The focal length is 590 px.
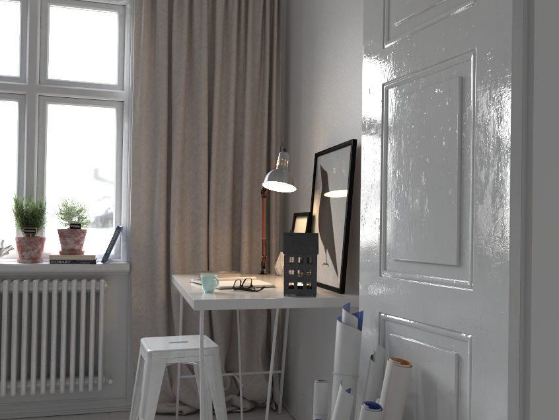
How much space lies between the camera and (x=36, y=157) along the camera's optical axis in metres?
3.29

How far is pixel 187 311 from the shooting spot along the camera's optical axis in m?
3.26

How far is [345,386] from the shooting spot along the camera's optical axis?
1769 millimetres

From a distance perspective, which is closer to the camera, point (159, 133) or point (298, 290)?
point (298, 290)

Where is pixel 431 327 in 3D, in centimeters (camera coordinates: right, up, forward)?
(42, -32, 159)

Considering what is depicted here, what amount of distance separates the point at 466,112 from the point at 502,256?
390 millimetres

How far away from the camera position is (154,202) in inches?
128

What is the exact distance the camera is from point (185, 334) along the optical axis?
10.6 feet

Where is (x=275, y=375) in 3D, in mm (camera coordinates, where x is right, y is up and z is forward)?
(-24, -930, 3283)

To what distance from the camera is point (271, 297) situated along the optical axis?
7.06 feet

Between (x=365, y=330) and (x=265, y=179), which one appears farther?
(x=265, y=179)

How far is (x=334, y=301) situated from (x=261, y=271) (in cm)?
109

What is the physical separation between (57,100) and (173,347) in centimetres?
170

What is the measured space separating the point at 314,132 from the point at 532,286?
5.89 feet

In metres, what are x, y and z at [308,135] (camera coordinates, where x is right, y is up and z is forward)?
(0.16, 0.39, 3.08)

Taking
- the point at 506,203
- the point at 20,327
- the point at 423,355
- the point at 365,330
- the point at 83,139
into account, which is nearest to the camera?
the point at 506,203

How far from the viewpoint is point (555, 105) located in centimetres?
137

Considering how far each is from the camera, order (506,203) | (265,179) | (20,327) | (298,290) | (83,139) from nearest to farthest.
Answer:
1. (506,203)
2. (298,290)
3. (265,179)
4. (20,327)
5. (83,139)

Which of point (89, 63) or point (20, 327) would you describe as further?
point (89, 63)

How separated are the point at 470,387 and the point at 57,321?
242cm

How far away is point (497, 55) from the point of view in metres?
1.39

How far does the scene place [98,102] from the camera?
3405mm

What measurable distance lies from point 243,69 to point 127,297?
1.47 meters
